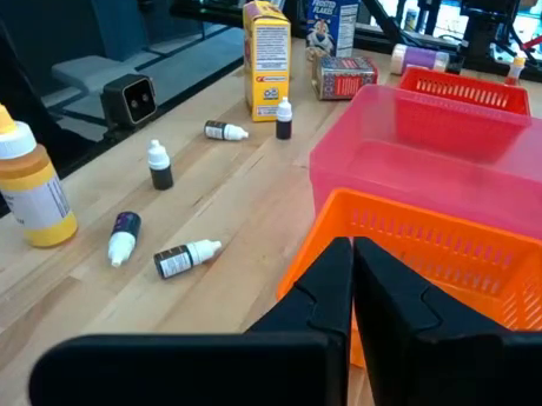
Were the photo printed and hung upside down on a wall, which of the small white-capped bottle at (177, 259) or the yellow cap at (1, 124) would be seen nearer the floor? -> the yellow cap
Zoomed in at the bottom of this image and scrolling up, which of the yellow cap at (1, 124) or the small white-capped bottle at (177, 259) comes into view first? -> the small white-capped bottle
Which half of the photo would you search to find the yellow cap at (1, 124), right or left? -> left
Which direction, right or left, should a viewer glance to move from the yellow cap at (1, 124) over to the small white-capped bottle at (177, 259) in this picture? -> right
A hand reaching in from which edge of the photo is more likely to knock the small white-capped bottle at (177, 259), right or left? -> left
